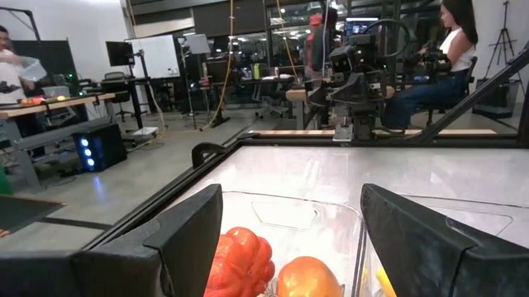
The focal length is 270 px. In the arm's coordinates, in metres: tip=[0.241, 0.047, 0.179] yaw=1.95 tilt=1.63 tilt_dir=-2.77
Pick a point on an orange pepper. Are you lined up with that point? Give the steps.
Orange pepper: at (243, 268)
Where the gripper would land if lowered straight down: below the picture
Offset right in the picture: about -0.039 m
Offset up in the picture: about 0.104 m
Picture right, in the arm's axes = (cos(yaw), sin(yaw)) = (cos(1.95), sin(1.95)) = (-0.370, 0.929)
Picture up, in the arm's axes = (-sin(yaw), cos(yaw)) = (-0.929, -0.370)
Move = offset right * picture right + offset up * picture up = -0.039 * (-0.370, 0.929) + 0.104 * (-0.929, -0.370) = (-0.082, -0.075) m
New position = tip + move = (0.241, 0.047) + (-0.082, -0.075) = (0.159, -0.028) m
Distance to move = sqrt((-0.082)^2 + (-0.075)^2) = 0.111 m
Lined up (within 0.02 m)? 0.111 >= 0.02, so no
